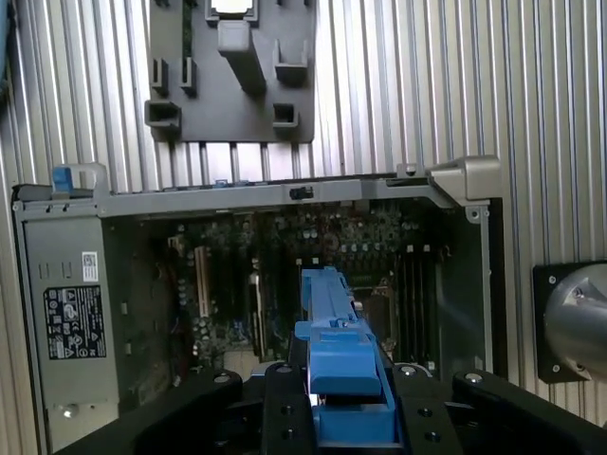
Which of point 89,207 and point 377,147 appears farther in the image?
point 377,147

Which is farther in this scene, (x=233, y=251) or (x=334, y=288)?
(x=233, y=251)

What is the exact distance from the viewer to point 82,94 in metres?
0.474

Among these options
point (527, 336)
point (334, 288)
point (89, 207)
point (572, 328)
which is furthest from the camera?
point (527, 336)

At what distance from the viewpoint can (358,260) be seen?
471mm

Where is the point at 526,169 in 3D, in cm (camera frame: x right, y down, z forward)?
(28.9, -8.2, 48.0)

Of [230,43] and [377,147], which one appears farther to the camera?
[377,147]

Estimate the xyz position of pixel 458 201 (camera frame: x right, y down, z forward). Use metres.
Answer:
(0.133, -0.027, 0.319)

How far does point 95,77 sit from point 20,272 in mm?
277

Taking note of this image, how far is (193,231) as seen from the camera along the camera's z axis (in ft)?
1.544

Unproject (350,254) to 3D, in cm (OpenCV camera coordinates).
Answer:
(5.9, 2.7, 47.1)

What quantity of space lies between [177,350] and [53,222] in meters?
0.220

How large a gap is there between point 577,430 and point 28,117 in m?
0.601

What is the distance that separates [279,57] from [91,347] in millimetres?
372

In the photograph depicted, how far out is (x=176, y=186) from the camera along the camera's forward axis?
47.8 centimetres

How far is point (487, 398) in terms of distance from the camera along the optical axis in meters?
0.107

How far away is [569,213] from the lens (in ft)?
1.593

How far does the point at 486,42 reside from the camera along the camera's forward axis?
0.472 m

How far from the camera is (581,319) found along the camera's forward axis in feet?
1.471

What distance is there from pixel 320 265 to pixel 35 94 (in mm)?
423

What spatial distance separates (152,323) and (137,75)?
30.9 cm

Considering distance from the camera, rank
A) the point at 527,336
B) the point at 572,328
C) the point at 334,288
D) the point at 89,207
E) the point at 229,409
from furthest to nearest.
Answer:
the point at 527,336 > the point at 572,328 > the point at 89,207 > the point at 334,288 > the point at 229,409

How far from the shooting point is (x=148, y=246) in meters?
0.413
